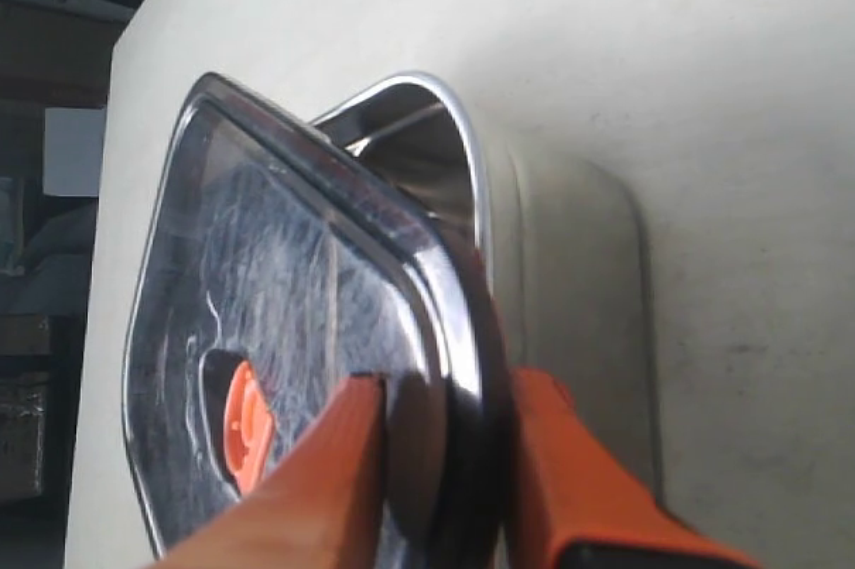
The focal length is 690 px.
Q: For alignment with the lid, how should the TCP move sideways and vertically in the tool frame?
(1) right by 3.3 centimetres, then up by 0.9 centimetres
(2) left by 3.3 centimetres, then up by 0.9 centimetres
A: 2
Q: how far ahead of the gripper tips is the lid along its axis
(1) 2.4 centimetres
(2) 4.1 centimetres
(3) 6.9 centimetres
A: 2
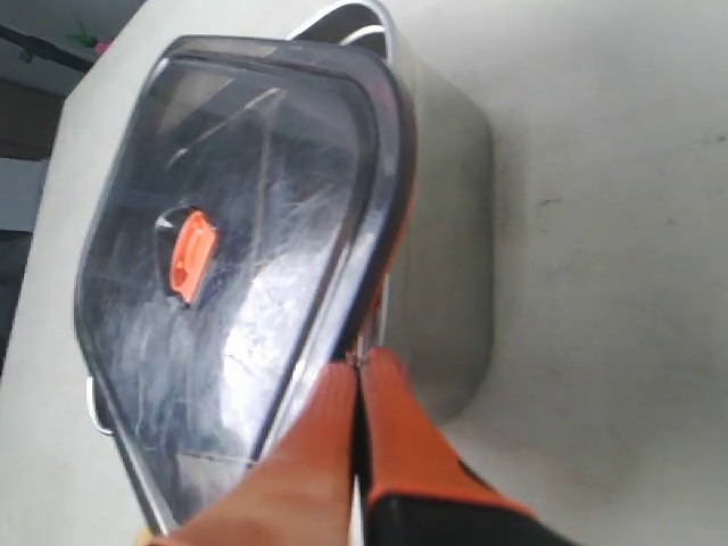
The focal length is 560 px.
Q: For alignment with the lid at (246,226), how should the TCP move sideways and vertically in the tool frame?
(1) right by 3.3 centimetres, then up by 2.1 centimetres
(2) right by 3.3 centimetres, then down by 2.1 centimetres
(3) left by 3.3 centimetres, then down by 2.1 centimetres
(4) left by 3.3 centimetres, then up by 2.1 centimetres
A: 4
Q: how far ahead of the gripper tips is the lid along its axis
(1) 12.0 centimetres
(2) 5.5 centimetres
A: 2
